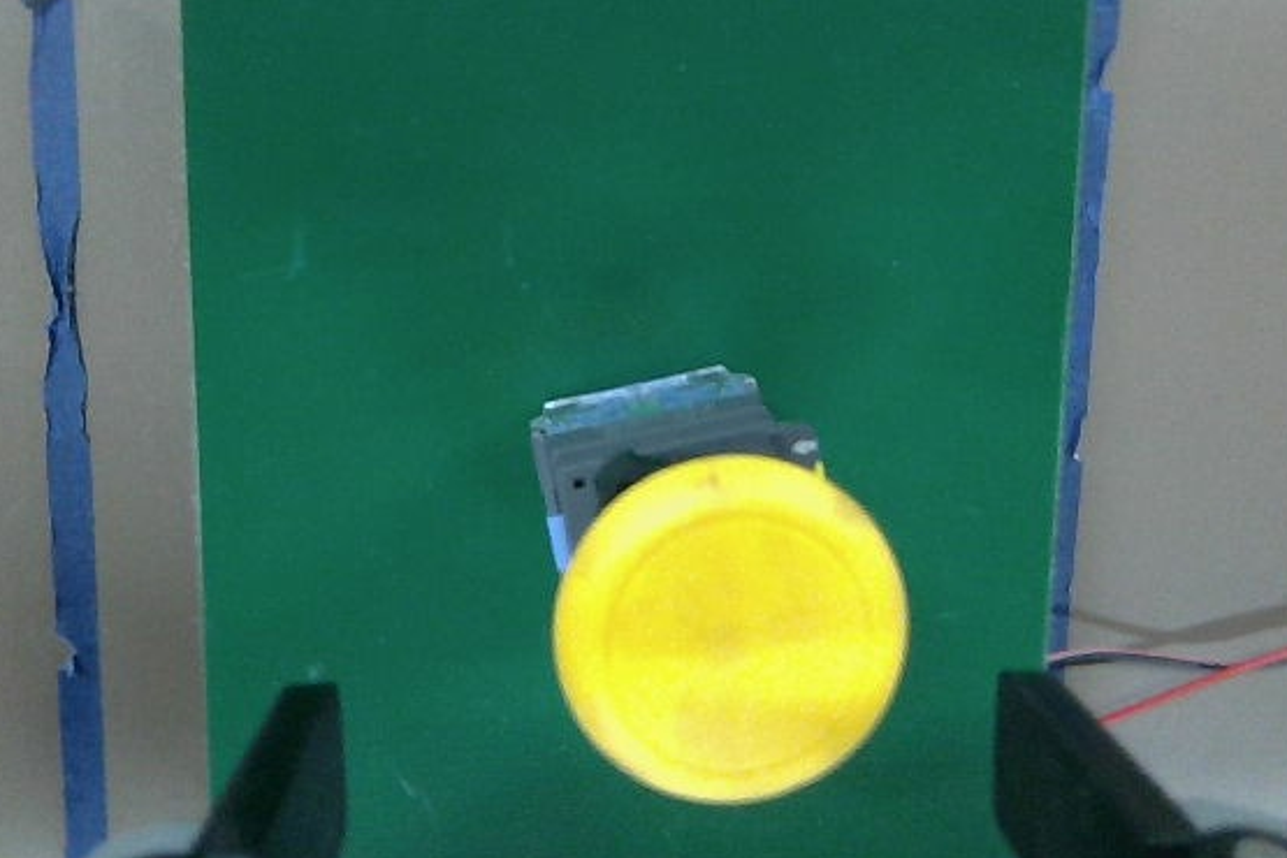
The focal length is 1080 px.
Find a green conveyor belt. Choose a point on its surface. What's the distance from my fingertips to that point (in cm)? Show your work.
Where the fingertips would meet: at (661, 701), depth ≈ 16.0 cm
Green conveyor belt: at (627, 107), depth ≈ 17.7 cm
Ahead = object depth - fingertip depth = 17.7 - 16.0 = 1.7 cm
Right of the fingertips ≈ -0.4 cm
Down from the fingertips ≈ -9.1 cm
Straight-line distance = √(ahead² + right² + down²) = √(1.7² + (-0.4)² + (-9.1)²) = 9.3 cm
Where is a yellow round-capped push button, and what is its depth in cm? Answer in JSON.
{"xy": [729, 627], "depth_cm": 12.8}
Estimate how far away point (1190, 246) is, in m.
0.26
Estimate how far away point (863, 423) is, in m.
0.19
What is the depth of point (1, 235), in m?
0.24
